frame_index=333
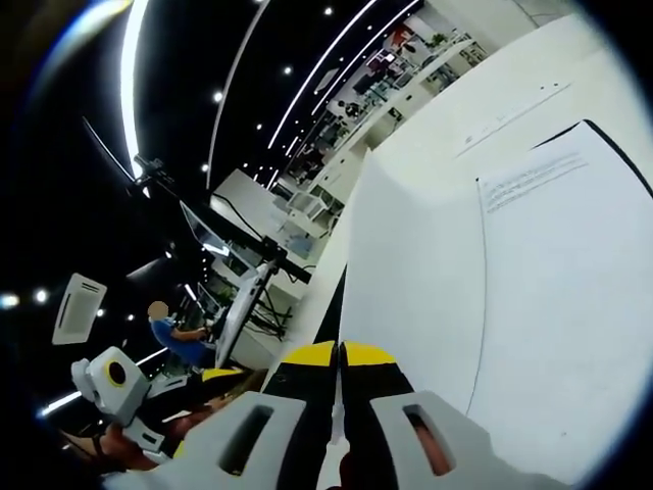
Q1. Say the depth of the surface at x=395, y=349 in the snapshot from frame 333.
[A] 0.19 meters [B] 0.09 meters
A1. A

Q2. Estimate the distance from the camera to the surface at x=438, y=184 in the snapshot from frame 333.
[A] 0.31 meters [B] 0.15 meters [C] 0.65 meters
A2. A

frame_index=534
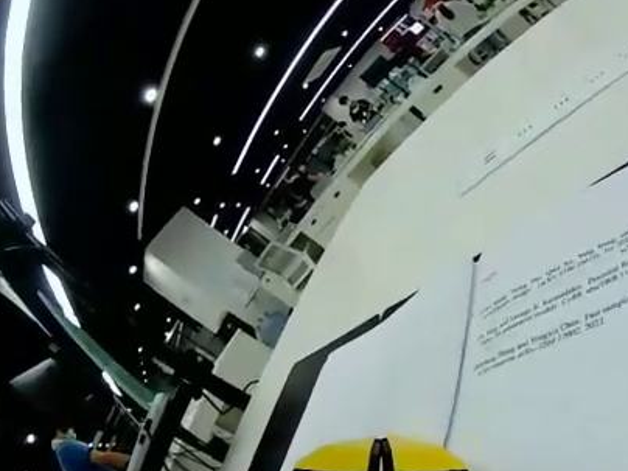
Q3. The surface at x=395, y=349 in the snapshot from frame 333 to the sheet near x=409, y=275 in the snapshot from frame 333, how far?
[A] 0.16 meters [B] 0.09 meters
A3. B

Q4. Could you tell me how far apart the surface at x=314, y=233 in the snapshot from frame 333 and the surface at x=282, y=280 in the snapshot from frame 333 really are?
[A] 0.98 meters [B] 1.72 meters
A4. B

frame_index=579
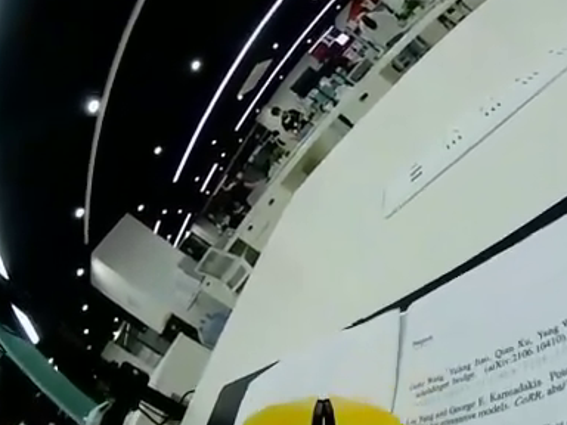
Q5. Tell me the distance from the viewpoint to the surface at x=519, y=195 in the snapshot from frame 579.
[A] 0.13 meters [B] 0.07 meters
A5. A

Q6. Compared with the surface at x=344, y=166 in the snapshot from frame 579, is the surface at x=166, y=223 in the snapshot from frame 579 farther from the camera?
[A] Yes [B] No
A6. A

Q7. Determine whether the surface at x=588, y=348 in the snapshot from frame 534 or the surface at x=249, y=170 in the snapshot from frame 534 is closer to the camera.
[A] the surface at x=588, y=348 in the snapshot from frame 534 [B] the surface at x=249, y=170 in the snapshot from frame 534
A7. A

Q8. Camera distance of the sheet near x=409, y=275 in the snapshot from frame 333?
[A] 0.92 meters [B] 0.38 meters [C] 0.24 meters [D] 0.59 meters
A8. C

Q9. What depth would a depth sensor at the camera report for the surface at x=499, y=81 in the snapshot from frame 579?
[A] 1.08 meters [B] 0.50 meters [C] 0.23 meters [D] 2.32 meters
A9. C

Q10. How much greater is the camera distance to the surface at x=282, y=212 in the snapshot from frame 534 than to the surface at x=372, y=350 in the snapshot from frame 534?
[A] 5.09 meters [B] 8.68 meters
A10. A

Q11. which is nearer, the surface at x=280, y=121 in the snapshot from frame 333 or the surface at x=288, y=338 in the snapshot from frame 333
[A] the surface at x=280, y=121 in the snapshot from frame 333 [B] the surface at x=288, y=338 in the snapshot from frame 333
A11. B

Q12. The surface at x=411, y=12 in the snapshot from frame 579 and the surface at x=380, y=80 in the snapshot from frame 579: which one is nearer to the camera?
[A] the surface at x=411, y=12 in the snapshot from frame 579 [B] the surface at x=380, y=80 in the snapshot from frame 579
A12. B

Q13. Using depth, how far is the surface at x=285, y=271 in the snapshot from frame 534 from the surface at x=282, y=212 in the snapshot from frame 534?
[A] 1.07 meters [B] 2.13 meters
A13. B

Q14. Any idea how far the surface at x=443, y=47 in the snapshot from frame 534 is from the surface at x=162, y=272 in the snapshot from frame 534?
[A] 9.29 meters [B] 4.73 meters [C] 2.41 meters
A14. B

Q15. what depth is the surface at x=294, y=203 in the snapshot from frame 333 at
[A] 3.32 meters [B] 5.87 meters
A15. A

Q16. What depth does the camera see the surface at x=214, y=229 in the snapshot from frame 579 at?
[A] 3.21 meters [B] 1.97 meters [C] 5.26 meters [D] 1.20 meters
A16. C

